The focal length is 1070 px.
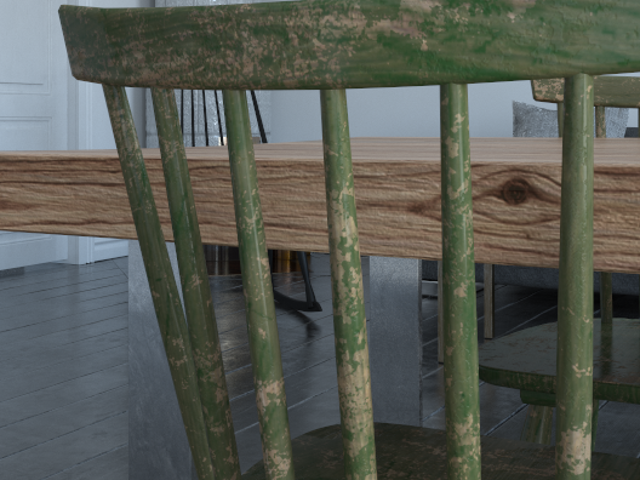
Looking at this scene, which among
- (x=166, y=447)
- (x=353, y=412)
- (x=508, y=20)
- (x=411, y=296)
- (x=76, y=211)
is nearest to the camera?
(x=508, y=20)

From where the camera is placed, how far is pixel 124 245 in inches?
233

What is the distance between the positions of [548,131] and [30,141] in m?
2.53

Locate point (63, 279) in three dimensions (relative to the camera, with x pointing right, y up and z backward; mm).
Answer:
(-1216, -186, -5064)

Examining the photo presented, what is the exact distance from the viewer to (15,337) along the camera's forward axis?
372cm

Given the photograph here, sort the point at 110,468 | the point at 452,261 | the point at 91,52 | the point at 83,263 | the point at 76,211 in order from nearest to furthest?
the point at 452,261, the point at 91,52, the point at 76,211, the point at 110,468, the point at 83,263

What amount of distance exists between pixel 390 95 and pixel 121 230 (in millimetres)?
5114

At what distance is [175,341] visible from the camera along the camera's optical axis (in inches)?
29.3

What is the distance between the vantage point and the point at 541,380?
4.32 ft

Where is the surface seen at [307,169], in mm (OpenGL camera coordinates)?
(-9, 48, -725)

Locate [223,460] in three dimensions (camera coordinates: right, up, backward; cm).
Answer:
(-6, -14, -72)

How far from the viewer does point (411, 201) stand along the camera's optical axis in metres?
0.69

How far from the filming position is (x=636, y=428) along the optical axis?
106 inches

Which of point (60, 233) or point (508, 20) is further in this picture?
point (60, 233)

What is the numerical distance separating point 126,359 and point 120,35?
2816mm

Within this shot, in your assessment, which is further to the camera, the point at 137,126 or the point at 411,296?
the point at 137,126

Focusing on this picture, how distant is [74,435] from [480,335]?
1.68 metres

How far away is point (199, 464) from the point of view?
77cm

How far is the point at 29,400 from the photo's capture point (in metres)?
2.89

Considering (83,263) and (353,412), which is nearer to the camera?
(353,412)

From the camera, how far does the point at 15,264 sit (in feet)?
17.3

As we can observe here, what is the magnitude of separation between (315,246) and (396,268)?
92cm

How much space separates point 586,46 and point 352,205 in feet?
0.50
